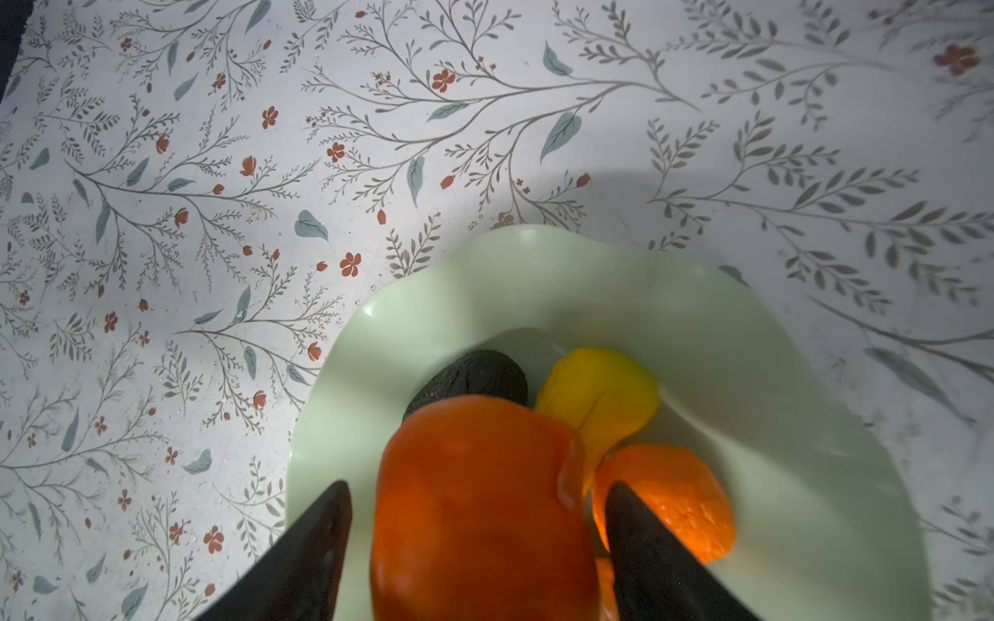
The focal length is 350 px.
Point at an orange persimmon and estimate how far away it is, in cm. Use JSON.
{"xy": [481, 544], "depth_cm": 7.8}
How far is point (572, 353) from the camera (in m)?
0.160
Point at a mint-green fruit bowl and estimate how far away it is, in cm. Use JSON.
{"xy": [536, 292], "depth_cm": 15.2}
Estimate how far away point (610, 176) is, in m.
0.197
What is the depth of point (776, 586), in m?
0.129
